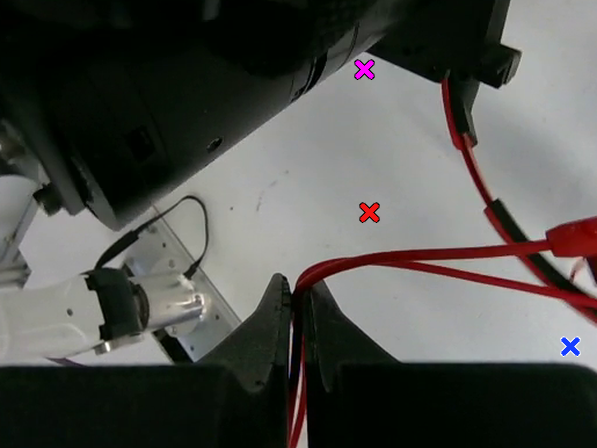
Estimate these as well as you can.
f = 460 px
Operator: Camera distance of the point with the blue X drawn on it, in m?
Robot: 0.364
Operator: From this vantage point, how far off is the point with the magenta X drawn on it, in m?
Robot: 0.442
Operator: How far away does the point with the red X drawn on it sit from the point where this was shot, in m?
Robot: 0.450
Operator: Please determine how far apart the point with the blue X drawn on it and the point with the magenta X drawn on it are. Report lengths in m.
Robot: 0.304
